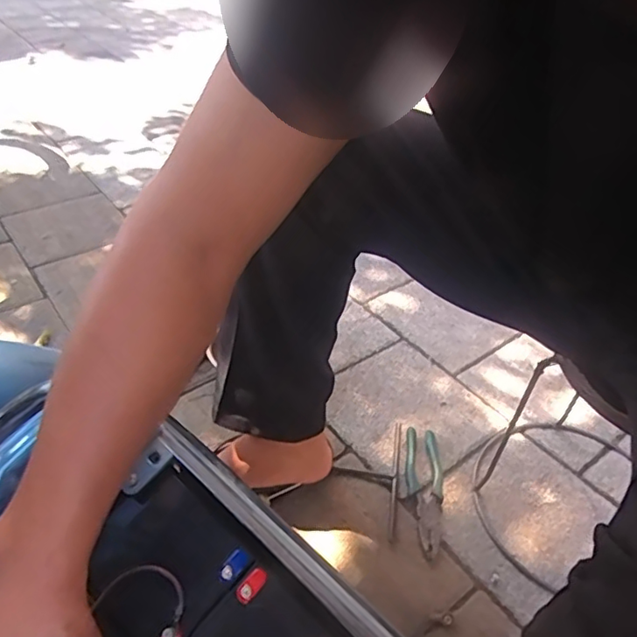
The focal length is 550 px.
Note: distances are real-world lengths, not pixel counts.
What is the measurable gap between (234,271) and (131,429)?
0.124m

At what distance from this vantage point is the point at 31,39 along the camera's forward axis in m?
2.394

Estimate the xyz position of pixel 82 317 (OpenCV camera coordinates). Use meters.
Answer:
(-0.151, -0.001, 0.350)

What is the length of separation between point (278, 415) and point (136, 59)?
2131mm

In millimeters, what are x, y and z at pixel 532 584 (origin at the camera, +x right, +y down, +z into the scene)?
(271, 337, 693)

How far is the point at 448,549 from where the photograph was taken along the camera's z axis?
2.359ft

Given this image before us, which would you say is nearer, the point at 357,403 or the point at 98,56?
the point at 357,403

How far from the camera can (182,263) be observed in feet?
1.145

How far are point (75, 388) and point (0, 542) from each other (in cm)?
10.5

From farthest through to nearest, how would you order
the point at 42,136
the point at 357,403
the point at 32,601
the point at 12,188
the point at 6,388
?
the point at 42,136, the point at 12,188, the point at 357,403, the point at 6,388, the point at 32,601

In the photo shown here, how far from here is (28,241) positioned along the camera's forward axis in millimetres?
1208

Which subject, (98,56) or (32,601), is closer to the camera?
(32,601)

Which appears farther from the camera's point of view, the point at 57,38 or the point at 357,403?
the point at 57,38

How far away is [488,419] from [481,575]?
0.259 metres

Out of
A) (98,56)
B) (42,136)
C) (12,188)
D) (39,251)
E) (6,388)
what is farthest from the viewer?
(98,56)

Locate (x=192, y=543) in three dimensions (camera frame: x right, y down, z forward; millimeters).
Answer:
(-112, 202, 489)

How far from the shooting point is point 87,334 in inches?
13.66

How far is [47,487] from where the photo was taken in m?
0.341

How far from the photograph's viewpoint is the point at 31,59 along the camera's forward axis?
6.913 ft

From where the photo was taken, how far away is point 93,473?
0.340 m

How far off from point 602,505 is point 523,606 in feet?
0.664

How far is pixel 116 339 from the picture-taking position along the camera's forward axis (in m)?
0.346

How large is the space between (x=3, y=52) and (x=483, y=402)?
2397 millimetres
